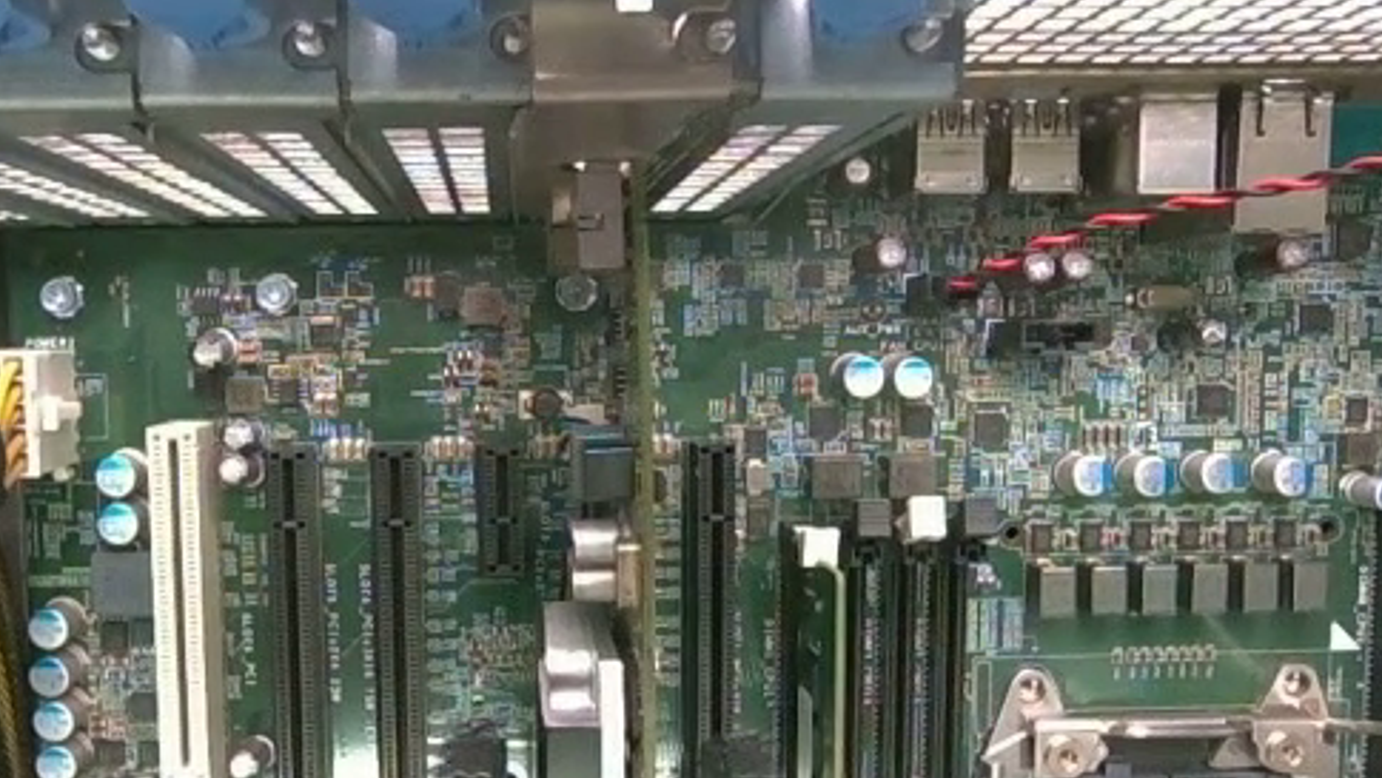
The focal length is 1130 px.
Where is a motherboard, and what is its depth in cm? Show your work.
Pixel: (1007, 548)
Endpoints: (33, 670), (1376, 558)
Span in pixels = √((1376 - 33)² + (670 - 558)²) = 1348 px
Physical span ≈ 27.2 cm
Depth = focal length · physical span / span in pixels = 1130 · 27.2 / 1348 = 22.8 cm
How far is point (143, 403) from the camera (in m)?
0.22
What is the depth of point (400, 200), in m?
0.19
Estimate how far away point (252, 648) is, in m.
0.22
